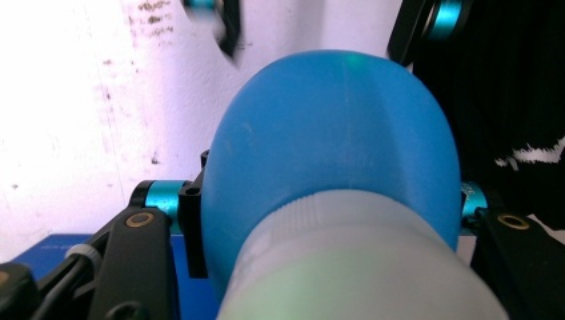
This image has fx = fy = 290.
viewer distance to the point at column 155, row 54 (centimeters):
27
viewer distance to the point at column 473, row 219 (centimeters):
9
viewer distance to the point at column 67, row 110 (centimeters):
28
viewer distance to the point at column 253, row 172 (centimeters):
8
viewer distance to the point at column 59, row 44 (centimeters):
27
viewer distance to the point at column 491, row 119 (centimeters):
31
